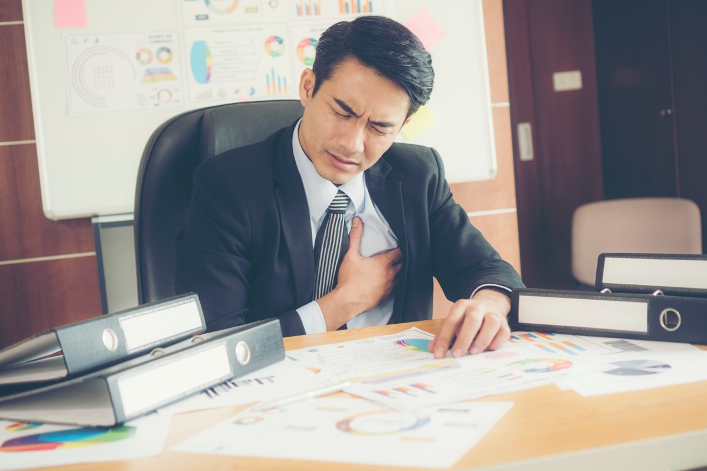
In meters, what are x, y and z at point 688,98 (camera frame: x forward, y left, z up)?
(3.15, -1.74, 0.71)

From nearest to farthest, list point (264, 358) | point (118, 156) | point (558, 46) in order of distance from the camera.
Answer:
point (264, 358), point (118, 156), point (558, 46)

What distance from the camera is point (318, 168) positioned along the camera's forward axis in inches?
52.0

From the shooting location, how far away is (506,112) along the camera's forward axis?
2.59m

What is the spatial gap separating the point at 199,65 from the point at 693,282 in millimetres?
1870

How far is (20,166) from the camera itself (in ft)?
7.37

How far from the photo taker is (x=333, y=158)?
1.29 metres

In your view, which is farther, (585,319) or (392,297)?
(392,297)

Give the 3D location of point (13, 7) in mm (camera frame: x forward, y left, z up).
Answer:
(2197, 1232, 828)

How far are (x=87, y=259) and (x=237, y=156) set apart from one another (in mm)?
1282

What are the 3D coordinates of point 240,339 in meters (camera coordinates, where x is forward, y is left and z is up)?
(0.78, 0.15, -0.13)

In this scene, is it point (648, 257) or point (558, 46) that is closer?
point (648, 257)

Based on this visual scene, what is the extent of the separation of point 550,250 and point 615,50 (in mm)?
1289

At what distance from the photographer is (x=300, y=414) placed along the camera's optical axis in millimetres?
645

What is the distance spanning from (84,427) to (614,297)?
0.71 metres

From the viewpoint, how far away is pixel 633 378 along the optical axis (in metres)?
0.71

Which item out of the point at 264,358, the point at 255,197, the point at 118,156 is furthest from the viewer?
the point at 118,156

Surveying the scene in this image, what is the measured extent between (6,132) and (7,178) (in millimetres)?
169

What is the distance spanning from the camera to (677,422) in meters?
0.58

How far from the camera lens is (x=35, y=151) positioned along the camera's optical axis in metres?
2.25

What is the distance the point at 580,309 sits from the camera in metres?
0.90

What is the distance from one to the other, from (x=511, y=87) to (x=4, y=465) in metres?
3.65

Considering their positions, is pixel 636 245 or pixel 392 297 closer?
pixel 392 297
